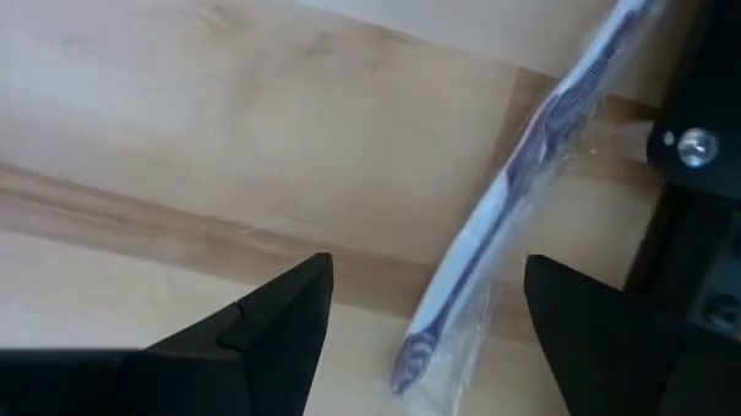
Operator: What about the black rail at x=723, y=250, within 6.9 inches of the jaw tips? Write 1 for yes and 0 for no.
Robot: 1
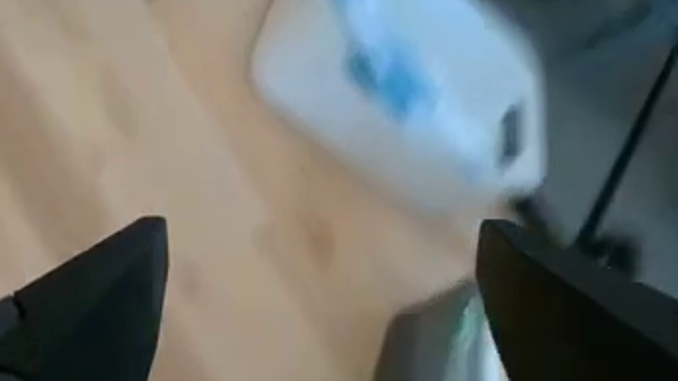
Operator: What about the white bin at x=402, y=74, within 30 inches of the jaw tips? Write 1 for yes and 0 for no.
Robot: 1
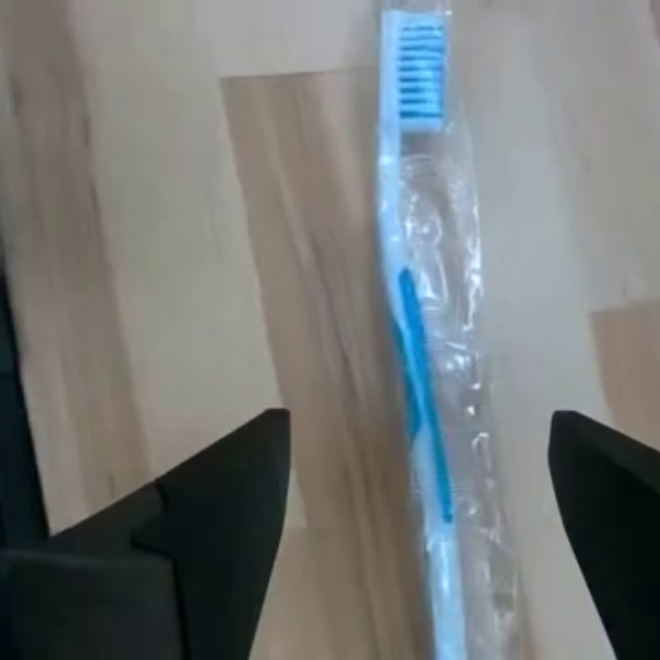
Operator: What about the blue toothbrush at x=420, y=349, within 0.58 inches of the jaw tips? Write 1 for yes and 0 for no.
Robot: 0
